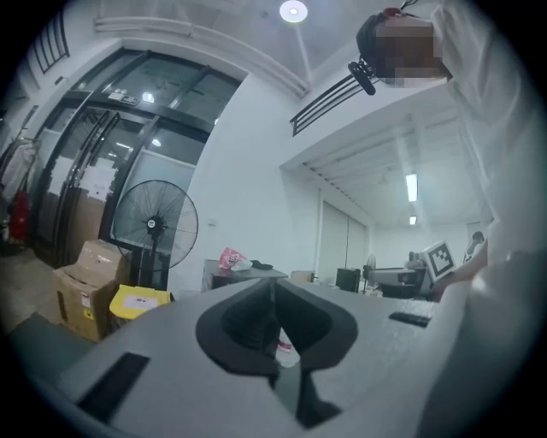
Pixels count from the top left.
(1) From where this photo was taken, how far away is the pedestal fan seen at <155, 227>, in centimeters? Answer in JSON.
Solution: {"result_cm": 87.5}
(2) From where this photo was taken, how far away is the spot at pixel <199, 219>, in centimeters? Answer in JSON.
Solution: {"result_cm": 136.3}
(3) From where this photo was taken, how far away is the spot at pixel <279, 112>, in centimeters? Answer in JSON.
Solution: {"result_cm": 229.1}
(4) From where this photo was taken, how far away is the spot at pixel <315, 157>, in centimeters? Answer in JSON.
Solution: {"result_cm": 214.6}
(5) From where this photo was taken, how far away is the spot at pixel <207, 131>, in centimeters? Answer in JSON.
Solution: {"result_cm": 167.1}
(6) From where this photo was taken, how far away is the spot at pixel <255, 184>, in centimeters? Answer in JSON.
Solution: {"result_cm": 182.7}
